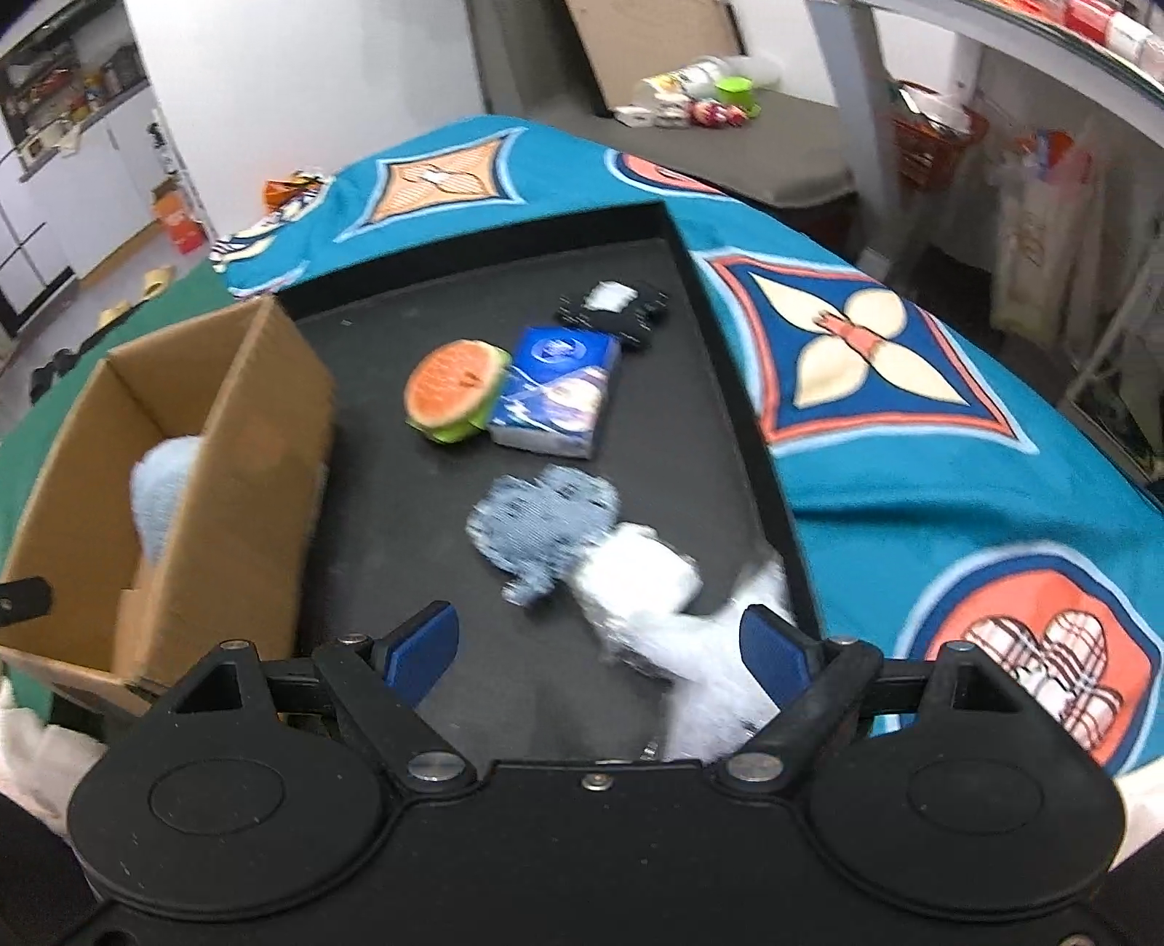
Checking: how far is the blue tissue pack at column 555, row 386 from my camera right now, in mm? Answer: Around 261 millimetres.
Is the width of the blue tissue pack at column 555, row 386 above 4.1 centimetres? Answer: Yep.
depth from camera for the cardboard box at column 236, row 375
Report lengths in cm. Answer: That's 19.1 centimetres.
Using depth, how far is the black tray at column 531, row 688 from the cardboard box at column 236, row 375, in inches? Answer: My estimate is 7.1 inches.
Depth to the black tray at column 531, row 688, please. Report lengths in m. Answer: Close to 0.204 metres.
